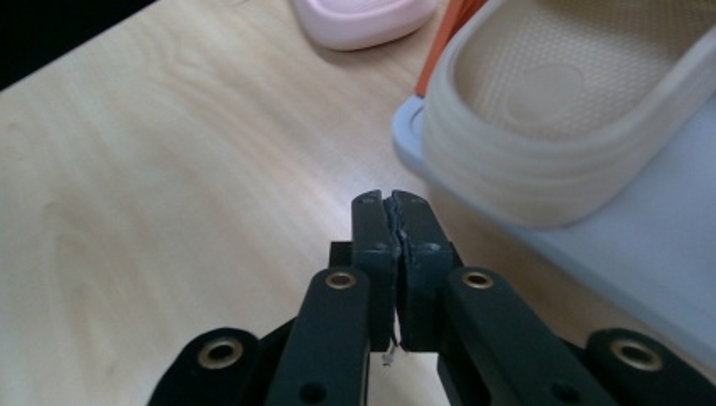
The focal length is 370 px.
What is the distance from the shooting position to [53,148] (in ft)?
0.79

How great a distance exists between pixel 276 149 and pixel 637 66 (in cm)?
17.1

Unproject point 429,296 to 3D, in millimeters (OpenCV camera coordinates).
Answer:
(16, 20, 79)

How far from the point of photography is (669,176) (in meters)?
0.15

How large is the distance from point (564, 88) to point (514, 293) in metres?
0.11

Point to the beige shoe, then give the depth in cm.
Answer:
(542, 110), 14.2 cm

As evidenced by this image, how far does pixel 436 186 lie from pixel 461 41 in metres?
0.07

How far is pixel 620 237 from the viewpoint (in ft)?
0.48

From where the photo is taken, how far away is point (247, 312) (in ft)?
0.54

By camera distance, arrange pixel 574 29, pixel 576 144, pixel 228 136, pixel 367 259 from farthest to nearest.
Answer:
pixel 228 136
pixel 574 29
pixel 576 144
pixel 367 259

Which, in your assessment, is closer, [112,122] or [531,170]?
[531,170]

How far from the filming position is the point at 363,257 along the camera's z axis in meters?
0.08

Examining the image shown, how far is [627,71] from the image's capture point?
14.3 cm

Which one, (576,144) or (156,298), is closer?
(576,144)

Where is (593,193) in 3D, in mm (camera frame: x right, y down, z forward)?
(85, -3, 131)

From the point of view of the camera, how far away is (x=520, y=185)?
0.12 m

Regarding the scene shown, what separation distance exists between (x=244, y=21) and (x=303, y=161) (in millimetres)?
151

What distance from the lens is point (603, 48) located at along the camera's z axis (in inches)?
6.09
